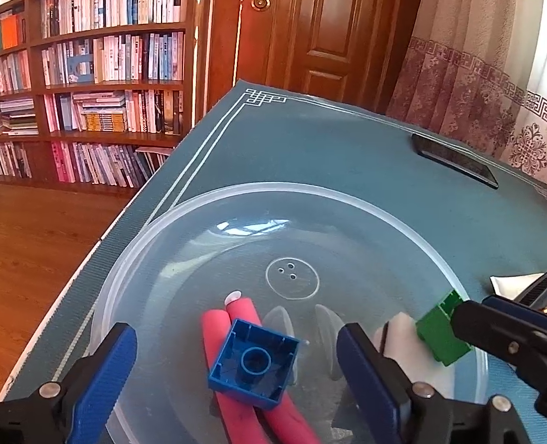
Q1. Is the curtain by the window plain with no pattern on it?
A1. No, the curtain has a decorative patterned band and a floral-looking design.

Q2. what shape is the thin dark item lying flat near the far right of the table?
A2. It's a flat, elongated rectangle.

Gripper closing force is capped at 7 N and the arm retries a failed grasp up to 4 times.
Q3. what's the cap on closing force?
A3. 7 N

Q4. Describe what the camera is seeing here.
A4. A gripper is over a clear round container holding a blue block, a green block and pinkish-red stick-like items, on a dark green table with bookshelves, a wooden door and a curtain behind.

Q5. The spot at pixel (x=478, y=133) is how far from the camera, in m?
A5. 0.712 m

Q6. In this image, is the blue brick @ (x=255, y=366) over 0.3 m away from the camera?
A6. no

